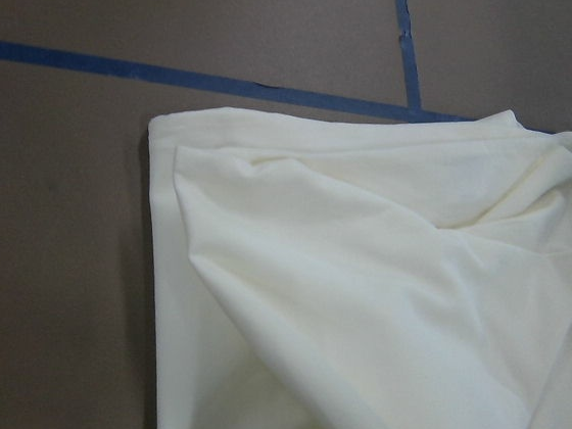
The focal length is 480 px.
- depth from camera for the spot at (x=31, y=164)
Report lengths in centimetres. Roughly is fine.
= 21
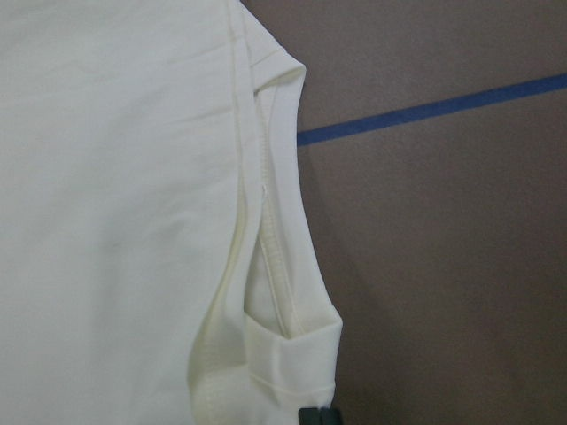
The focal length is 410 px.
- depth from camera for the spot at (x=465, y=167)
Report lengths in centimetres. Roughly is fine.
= 23
